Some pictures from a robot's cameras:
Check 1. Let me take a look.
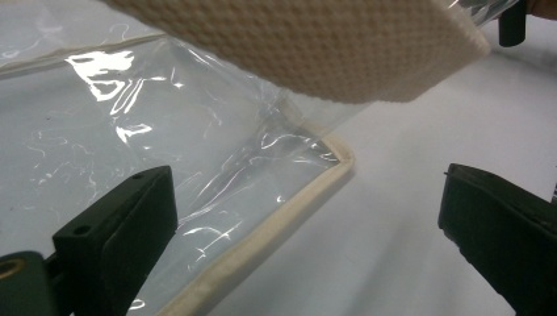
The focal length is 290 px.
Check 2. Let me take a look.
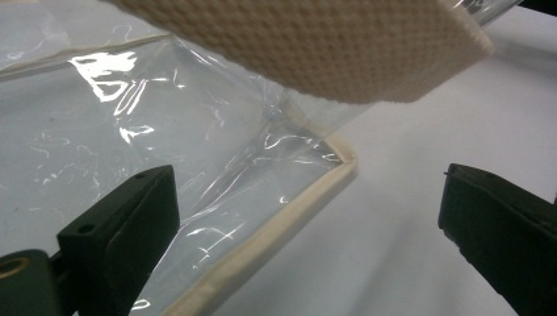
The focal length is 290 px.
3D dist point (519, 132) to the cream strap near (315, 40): 26.6 cm.
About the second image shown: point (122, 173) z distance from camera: 16.9 cm.
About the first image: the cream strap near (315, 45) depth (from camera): 4.7 cm.
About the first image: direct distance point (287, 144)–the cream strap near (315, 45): 14.7 cm.
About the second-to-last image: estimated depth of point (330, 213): 16.1 cm.
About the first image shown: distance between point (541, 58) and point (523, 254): 39.7 cm.
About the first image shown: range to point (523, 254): 6.3 cm.
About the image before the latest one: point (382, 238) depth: 15.3 cm.
